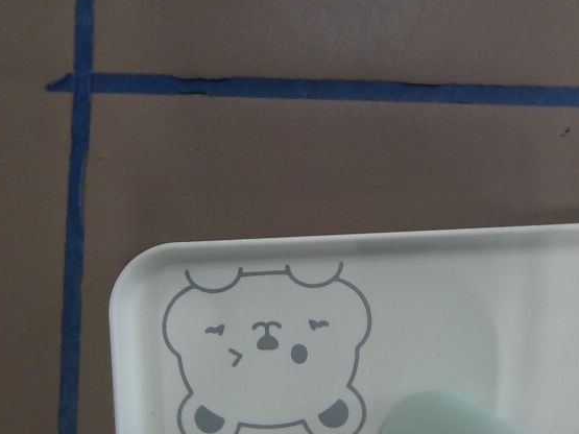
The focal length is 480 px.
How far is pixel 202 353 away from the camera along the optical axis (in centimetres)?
24.1

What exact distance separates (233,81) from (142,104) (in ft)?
0.154

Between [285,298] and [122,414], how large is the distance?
0.324 feet

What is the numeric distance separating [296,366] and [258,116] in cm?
12.6

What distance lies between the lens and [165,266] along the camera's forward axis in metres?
0.240

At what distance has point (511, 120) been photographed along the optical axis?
23.5 centimetres

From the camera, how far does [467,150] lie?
0.236 meters

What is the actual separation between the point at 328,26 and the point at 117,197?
13.6 cm

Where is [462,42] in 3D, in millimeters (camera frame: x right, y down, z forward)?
(86, -87, 237)

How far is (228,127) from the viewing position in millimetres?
243

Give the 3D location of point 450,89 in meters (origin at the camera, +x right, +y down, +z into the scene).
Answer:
(0.080, -0.063, 0.237)

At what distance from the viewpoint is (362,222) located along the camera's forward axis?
0.238 meters

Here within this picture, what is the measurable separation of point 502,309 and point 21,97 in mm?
263

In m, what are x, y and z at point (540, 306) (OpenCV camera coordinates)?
(0.124, 0.044, 0.233)

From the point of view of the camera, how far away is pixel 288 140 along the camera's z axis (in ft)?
0.792

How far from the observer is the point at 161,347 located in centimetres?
24.2

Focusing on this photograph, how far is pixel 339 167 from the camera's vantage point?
0.240 meters

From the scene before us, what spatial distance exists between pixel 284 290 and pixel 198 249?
47 mm
